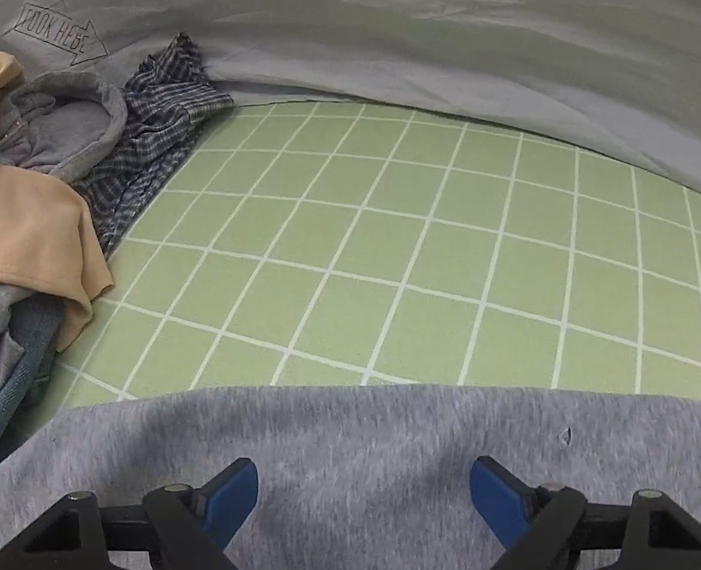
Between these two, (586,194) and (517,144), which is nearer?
(586,194)

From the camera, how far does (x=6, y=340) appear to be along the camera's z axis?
184 mm

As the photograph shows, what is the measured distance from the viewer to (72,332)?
23.0 cm

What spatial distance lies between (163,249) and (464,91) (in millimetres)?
223

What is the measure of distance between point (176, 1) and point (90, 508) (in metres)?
0.39

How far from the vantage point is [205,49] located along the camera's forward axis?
35.8cm

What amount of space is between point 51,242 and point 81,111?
0.523 ft

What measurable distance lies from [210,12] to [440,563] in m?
0.41

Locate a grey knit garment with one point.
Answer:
(394, 464)

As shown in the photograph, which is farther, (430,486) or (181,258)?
(181,258)

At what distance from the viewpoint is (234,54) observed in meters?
0.35

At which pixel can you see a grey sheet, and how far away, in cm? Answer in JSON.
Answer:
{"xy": [424, 15], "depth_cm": 25.4}

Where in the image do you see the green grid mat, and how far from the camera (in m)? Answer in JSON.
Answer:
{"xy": [424, 261], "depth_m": 0.220}

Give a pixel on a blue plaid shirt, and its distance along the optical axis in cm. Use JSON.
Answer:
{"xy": [161, 123], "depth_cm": 33.1}

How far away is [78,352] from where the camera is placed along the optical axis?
0.23 meters

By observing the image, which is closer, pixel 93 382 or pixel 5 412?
pixel 5 412

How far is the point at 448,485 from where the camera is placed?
0.14 metres

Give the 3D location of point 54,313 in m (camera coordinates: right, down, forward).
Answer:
(-0.169, 0.009, 0.216)

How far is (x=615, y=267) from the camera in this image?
201mm

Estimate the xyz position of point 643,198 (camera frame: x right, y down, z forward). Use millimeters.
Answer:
(177, -61, 229)

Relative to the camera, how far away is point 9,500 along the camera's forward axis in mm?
127
